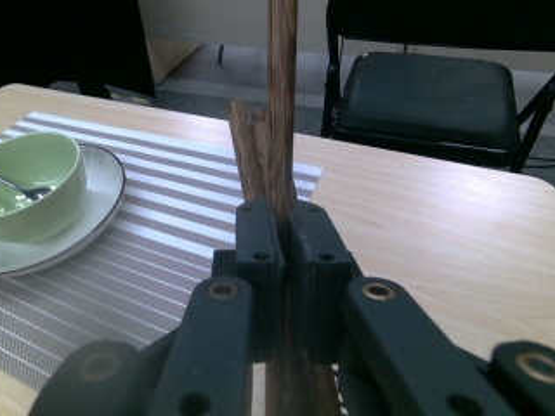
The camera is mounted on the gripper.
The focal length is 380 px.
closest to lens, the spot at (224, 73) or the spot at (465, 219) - The spot at (465, 219)
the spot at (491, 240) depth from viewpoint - 34 cm
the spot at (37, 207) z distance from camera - 30 cm
